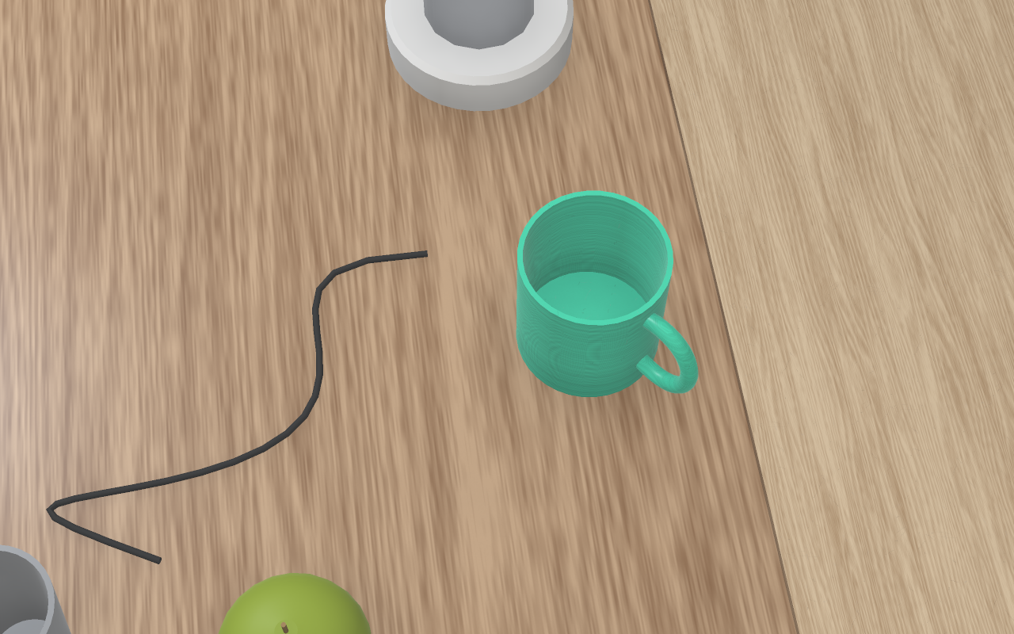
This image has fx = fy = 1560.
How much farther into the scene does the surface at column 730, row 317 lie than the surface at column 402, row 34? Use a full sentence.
Relative to the surface at column 402, row 34, the surface at column 730, row 317 is further back by 84.7 centimetres.
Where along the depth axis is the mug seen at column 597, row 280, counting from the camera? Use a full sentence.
The mug seen at column 597, row 280 is at a depth of 92.9 centimetres.
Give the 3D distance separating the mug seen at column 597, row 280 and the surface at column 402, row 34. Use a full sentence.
Measured point to point, the mug seen at column 597, row 280 and the surface at column 402, row 34 are 20.3 centimetres apart.
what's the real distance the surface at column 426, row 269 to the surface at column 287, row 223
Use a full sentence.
Going straight from the surface at column 426, row 269 to the surface at column 287, row 223 covers 9.1 centimetres.
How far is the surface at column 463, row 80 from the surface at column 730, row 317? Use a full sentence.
In the real scene, the surface at column 463, row 80 and the surface at column 730, row 317 are separated by 92.0 centimetres, point to point.
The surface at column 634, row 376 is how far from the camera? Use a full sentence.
Measured from the camera, the surface at column 634, row 376 is 89.2 centimetres away.
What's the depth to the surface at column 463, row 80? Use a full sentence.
The surface at column 463, row 80 has a depth from the camera of 96.4 centimetres.
